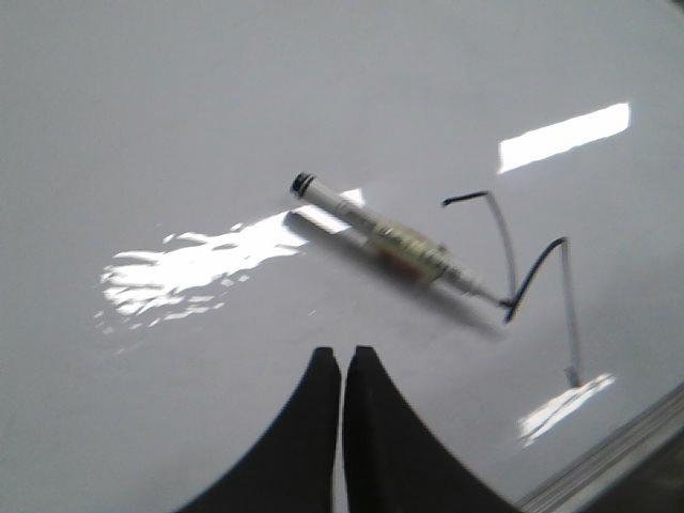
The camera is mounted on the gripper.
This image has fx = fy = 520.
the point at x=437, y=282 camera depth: 315 mm
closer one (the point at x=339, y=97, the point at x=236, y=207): The point at x=236, y=207
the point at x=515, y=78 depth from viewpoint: 433 mm
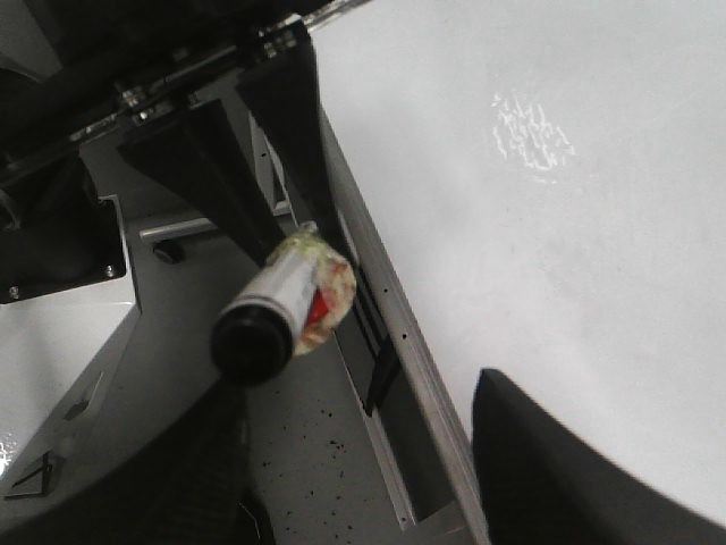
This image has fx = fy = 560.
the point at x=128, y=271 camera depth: 445 mm
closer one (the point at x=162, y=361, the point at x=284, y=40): The point at x=284, y=40
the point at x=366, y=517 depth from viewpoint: 1030 mm
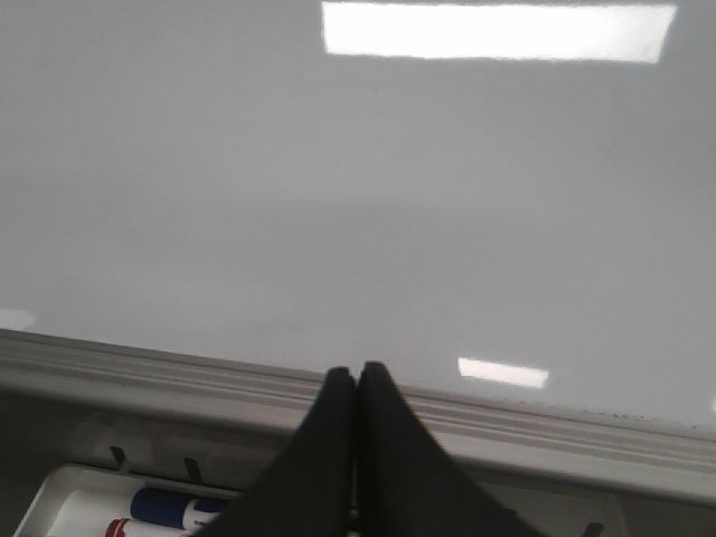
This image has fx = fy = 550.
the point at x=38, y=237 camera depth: 215 mm
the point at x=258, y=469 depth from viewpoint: 218 mm
